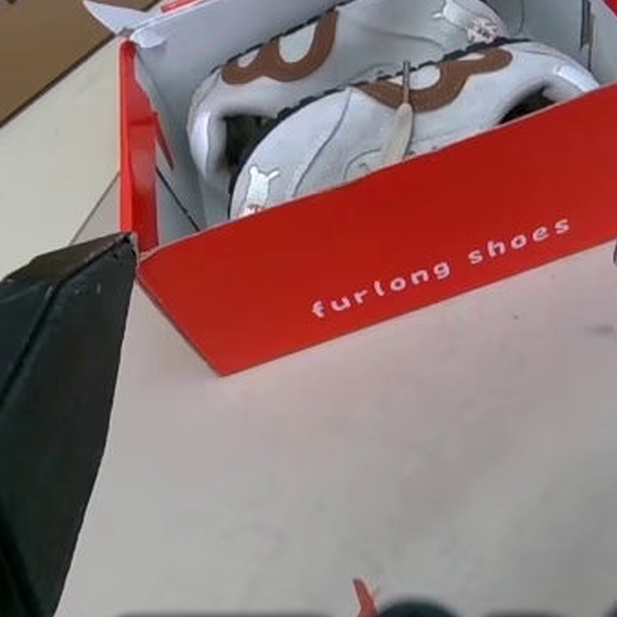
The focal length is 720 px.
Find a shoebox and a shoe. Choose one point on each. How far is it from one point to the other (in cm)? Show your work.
Shoebox: at (258, 287), depth ≈ 25.0 cm
Shoe: at (355, 130), depth ≈ 26.9 cm
Difference in the image plane ≈ 6.7 cm
Depth difference = 26.9 - 25.0 = 1.9 cm
Total distance = sqrt(difference in the image plane^2 + depth difference^2) = sqrt(6.7^2 + 1.9^2) = 7.0 cm
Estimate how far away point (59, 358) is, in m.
0.073
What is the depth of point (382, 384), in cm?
26.3
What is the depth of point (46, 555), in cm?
7.0
